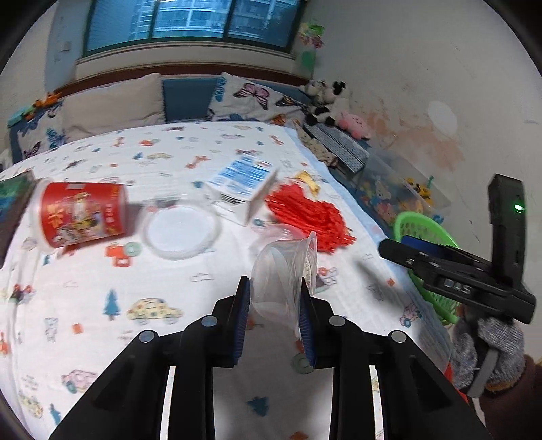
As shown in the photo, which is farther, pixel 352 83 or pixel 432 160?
pixel 352 83

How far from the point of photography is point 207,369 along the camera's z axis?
0.055 meters

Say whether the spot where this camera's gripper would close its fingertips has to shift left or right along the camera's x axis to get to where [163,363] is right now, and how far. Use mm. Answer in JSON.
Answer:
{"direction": "left", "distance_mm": 39}

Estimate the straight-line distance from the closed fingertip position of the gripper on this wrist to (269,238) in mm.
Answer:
125

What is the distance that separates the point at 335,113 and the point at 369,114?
220mm

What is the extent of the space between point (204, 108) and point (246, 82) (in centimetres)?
29.1

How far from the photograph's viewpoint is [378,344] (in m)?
0.064

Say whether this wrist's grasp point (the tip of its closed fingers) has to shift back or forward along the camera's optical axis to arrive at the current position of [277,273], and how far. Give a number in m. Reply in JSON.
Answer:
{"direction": "back", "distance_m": 0.022}

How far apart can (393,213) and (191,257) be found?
83.9 cm

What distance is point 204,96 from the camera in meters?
0.969

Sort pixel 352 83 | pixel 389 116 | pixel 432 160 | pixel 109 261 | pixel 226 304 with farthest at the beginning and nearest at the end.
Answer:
pixel 352 83 > pixel 389 116 > pixel 432 160 > pixel 109 261 > pixel 226 304

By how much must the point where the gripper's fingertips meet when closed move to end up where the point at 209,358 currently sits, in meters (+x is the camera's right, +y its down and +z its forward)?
(-0.021, 0.011, -0.068)

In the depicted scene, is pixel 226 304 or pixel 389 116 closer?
pixel 226 304

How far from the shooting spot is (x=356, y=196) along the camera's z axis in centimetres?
96.3

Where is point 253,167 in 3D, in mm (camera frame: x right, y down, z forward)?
(-23, -87, 281)

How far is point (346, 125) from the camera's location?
109.3cm

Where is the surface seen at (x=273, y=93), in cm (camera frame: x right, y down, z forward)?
(2.2, -82.0, 105.5)

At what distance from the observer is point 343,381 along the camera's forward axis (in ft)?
0.156

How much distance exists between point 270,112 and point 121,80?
105.0 centimetres

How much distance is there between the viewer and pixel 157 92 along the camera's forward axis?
0.796 meters

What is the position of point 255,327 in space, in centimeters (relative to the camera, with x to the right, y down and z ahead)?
(-1.4, 8.7, 17.5)

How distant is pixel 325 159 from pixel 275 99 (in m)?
0.475

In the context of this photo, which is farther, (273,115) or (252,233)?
(273,115)

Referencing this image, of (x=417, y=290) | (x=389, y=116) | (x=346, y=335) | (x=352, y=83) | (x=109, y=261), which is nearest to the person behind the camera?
(x=346, y=335)

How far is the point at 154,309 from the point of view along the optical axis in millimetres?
160

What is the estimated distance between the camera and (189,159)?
33.9 centimetres

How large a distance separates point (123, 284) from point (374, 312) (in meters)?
0.274
